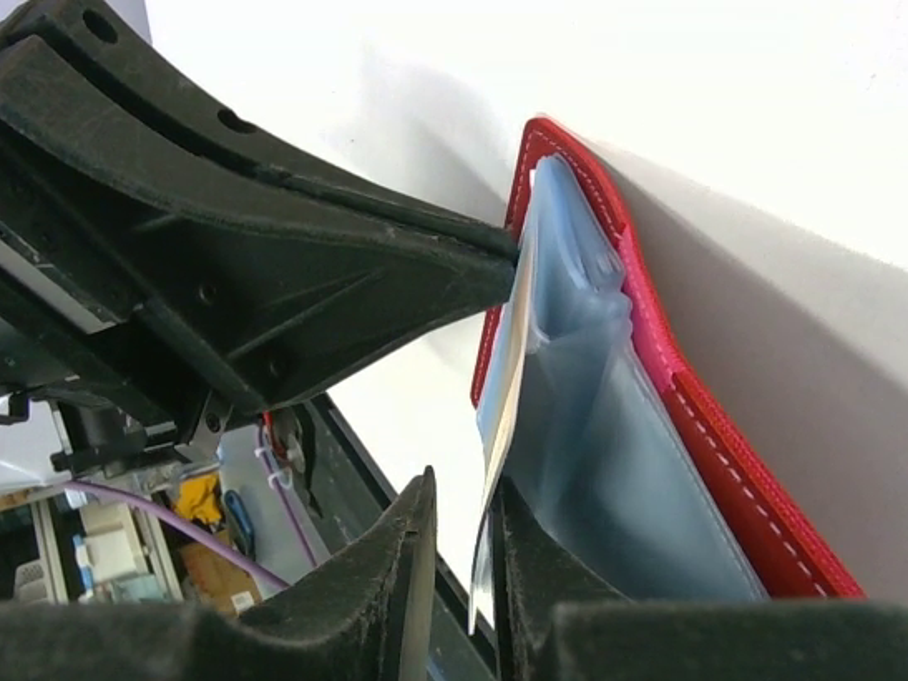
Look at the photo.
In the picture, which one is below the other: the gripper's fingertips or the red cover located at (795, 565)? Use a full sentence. The red cover located at (795, 565) appears below the gripper's fingertips in the picture.
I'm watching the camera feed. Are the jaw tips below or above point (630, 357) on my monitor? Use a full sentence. The jaw tips appear below point (630, 357) in the picture.
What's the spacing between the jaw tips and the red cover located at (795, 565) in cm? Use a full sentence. The gap between the jaw tips and the red cover is about 7 centimetres.
